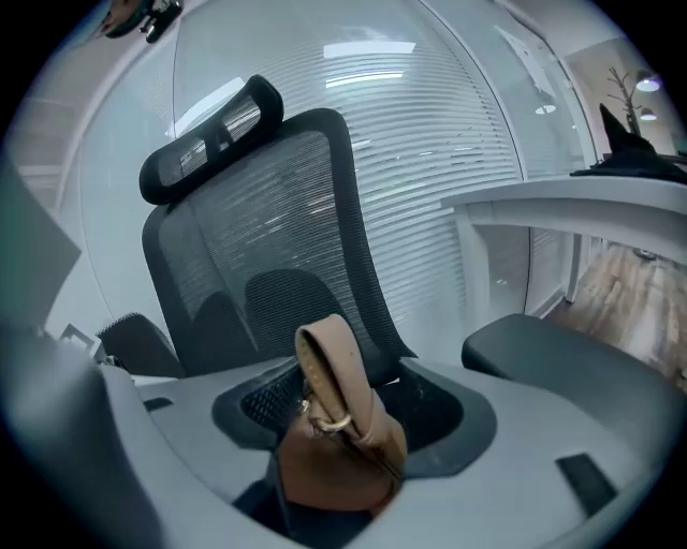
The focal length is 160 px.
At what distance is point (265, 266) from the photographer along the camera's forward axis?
248mm

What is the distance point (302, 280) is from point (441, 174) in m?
0.442

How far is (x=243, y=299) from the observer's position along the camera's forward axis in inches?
9.62

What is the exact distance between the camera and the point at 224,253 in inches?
9.82

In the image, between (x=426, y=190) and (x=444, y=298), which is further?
(x=444, y=298)

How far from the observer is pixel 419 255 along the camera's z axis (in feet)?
1.355

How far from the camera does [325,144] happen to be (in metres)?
0.243

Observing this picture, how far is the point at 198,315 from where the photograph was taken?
0.813ft

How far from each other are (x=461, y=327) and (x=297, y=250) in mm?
581

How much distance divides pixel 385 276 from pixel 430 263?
0.133m

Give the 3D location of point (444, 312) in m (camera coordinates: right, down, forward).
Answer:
(0.320, 0.117, 0.467)

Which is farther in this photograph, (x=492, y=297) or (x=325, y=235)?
(x=492, y=297)

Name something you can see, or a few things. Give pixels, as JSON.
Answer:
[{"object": "armrest", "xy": [558, 366]}, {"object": "bag", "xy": [334, 462]}]

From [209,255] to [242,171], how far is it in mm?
173

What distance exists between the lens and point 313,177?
0.248 m

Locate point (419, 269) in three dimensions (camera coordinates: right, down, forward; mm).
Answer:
(204, -18, 424)

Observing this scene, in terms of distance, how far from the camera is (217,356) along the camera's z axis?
242 millimetres

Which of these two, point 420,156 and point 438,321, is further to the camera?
point 438,321
